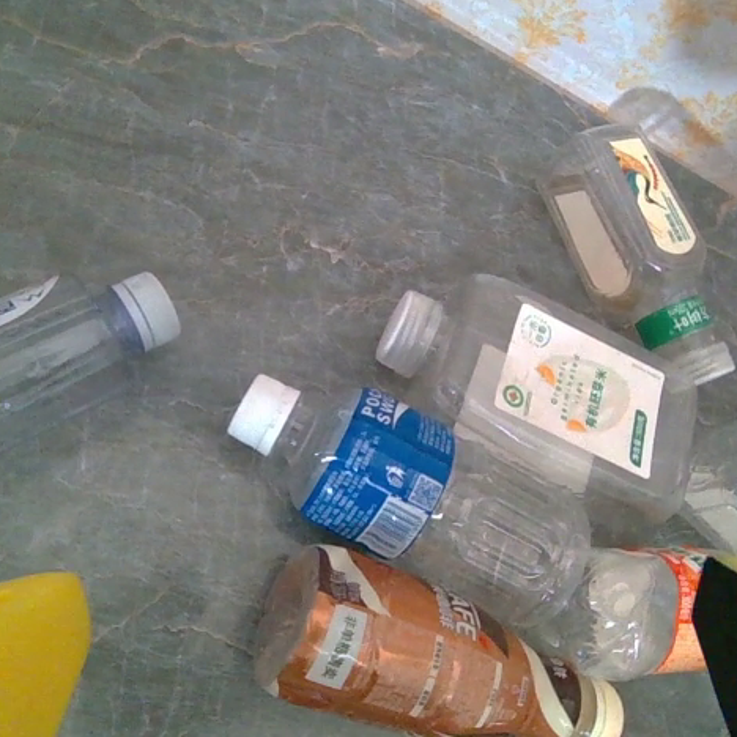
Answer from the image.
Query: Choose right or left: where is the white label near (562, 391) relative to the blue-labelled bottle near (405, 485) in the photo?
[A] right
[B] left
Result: A
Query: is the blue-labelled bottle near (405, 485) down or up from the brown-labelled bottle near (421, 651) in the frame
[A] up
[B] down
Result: A
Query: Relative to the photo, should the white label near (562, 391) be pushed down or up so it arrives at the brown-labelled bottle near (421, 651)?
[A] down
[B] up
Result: A
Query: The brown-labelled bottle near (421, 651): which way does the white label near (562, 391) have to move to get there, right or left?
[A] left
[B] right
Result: A
